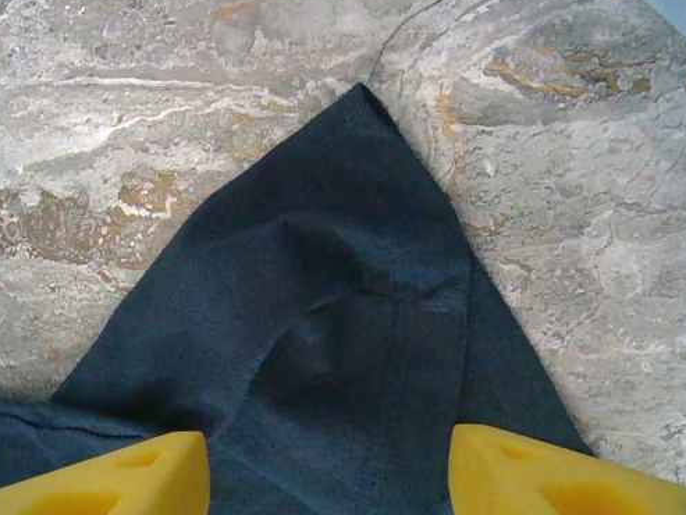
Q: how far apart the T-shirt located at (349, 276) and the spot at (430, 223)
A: 2.8 cm
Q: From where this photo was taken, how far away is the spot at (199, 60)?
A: 17.1 cm
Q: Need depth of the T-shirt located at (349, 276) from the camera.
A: 16.0 cm
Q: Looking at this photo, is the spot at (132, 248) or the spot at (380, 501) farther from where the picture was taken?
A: the spot at (132, 248)
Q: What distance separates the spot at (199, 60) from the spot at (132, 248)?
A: 7.0 cm
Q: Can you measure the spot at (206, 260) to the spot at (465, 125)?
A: 8.5 cm
